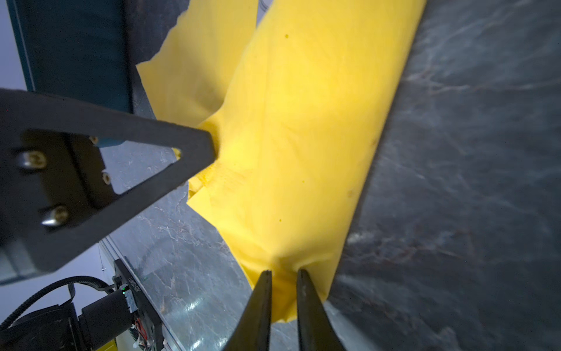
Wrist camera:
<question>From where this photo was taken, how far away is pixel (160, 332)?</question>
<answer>Around 28.8 centimetres</answer>
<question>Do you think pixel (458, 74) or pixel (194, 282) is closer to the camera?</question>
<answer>Pixel (458, 74)</answer>
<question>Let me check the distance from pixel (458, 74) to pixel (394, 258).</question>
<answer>Around 5.9 centimetres</answer>
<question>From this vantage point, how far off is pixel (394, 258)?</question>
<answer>Around 7.3 centimetres</answer>
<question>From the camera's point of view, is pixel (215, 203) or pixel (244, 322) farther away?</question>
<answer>Pixel (215, 203)</answer>
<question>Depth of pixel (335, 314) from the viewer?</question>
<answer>Around 9.3 centimetres</answer>
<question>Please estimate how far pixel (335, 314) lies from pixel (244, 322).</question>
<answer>Around 5.0 centimetres</answer>
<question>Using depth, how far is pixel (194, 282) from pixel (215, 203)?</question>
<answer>Around 12.0 centimetres</answer>
